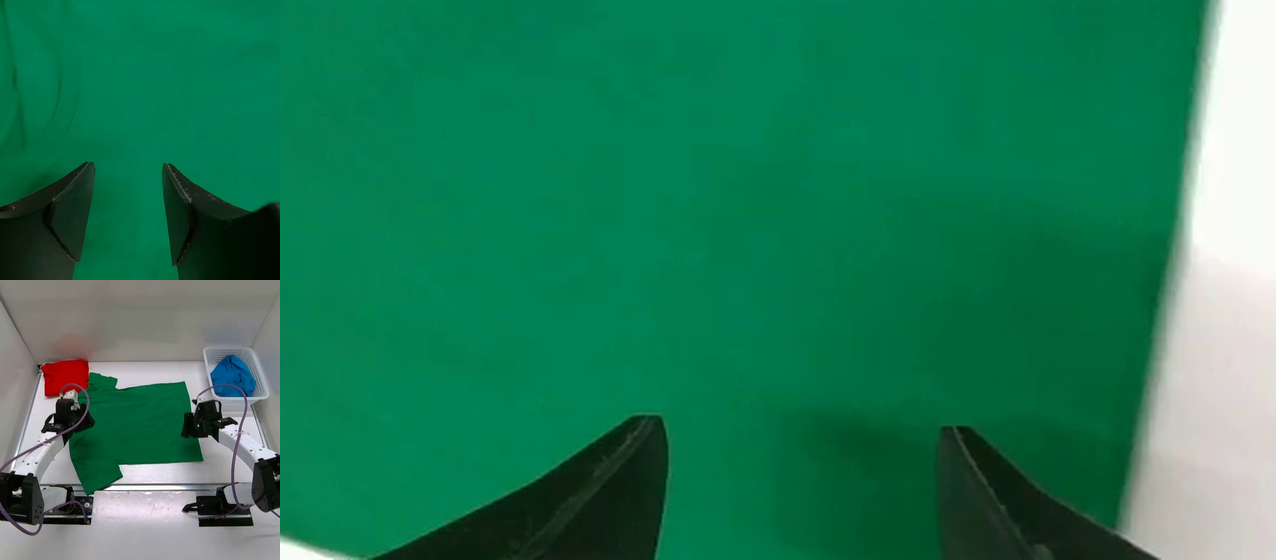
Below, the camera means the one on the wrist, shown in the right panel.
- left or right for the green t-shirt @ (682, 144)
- left
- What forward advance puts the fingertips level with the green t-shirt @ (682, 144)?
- 76 mm
